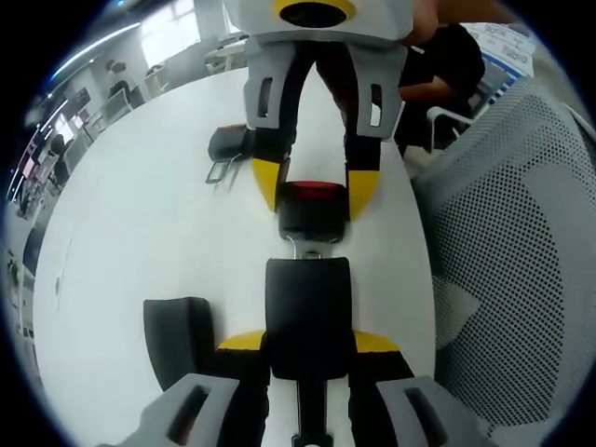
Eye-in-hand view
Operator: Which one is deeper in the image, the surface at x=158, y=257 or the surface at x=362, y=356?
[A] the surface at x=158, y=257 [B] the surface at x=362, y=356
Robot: A
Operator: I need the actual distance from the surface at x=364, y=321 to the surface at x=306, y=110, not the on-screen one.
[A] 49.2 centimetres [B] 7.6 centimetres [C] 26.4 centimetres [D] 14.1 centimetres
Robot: C
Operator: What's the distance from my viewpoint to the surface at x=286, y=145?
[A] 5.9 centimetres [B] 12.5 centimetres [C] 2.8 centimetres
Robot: B
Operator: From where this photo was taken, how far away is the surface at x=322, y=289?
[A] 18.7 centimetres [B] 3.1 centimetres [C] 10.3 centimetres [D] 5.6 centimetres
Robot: C
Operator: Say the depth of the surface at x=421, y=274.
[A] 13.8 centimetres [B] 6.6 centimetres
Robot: A
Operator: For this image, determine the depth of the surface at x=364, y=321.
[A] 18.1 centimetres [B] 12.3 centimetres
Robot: B
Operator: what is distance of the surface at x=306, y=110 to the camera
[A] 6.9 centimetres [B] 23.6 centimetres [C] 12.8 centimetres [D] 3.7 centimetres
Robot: B
